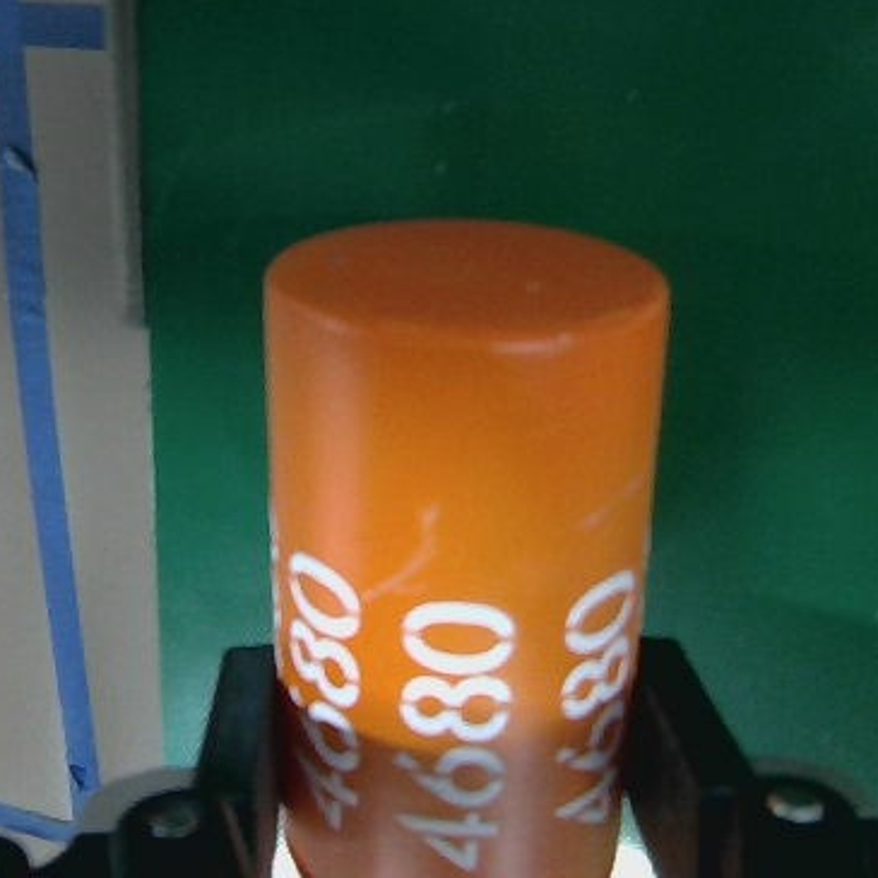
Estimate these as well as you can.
### vertical offset of the orange cylinder at x=467, y=366 from the tool axis in the end effector's frame? (Unit: inches) Leave out the unit. Positive means down.
-2.2

